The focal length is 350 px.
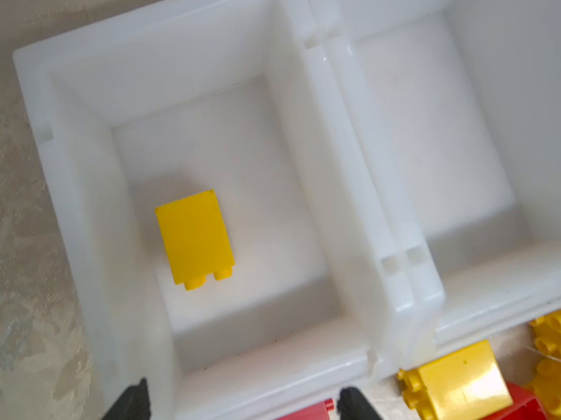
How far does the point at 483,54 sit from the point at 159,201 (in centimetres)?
20.1

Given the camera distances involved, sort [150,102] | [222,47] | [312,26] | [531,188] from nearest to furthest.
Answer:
[312,26] < [222,47] < [150,102] < [531,188]

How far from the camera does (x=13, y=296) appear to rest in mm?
193

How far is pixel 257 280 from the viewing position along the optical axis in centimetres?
20.5

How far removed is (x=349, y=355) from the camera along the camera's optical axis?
16.6 centimetres

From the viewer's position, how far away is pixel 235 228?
20.7cm

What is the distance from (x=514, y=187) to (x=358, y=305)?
0.122 m

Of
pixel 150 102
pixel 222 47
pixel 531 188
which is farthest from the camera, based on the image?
pixel 531 188

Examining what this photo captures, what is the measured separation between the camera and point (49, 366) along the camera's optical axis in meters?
0.192

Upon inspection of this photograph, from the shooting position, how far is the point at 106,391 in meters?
0.123

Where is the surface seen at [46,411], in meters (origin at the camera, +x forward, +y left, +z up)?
(0.190, 0.135, -0.108)

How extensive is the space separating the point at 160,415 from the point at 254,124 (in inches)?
5.94

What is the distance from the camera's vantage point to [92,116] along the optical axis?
17.5 centimetres

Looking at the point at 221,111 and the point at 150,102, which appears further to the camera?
the point at 221,111

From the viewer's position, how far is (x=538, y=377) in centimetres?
21.7

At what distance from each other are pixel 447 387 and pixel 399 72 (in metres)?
0.166

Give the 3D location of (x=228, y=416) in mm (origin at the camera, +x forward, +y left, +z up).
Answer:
(160, 25, -88)

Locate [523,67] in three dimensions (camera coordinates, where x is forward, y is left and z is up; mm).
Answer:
(191, -121, 67)

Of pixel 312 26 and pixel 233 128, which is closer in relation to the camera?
pixel 312 26

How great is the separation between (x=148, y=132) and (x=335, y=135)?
120mm

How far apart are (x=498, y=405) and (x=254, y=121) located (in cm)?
19.0

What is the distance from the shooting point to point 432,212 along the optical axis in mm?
215

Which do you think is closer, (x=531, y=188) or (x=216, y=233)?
(x=216, y=233)
